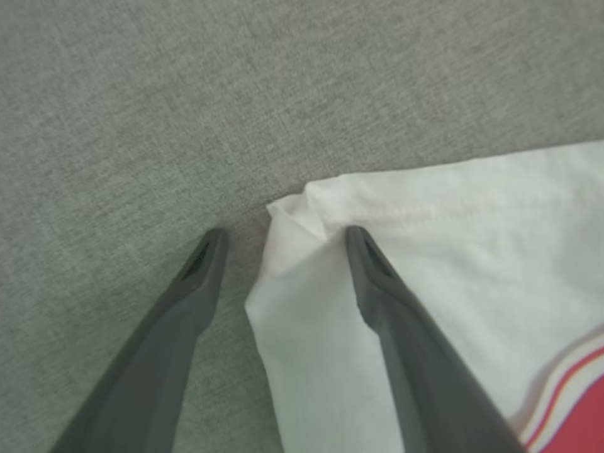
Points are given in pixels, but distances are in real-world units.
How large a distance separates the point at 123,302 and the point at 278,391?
5.8cm

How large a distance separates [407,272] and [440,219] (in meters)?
0.019

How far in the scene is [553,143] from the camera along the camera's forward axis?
10.0cm

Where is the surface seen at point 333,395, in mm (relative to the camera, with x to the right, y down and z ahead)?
(10, 57, 105)

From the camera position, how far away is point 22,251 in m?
0.088

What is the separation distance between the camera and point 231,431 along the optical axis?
103 millimetres

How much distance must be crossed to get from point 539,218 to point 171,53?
126 millimetres

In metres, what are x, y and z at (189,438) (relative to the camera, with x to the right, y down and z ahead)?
(-0.038, 0.072, 0.102)

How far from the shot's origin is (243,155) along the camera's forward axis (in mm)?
91

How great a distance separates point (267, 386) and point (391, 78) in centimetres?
10.6

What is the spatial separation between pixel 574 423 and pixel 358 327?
0.092 m

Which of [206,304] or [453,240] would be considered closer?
[206,304]

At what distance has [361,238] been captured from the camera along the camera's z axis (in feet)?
0.306

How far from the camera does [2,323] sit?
9.0cm

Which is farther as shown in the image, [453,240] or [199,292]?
[453,240]

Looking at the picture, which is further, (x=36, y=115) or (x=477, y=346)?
(x=477, y=346)

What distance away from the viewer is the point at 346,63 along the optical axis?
0.091 meters

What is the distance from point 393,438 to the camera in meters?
0.107

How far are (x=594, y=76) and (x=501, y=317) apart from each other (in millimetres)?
83

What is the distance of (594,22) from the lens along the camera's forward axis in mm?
97

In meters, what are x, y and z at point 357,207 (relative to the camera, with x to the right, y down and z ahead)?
(0.017, -0.006, 0.096)
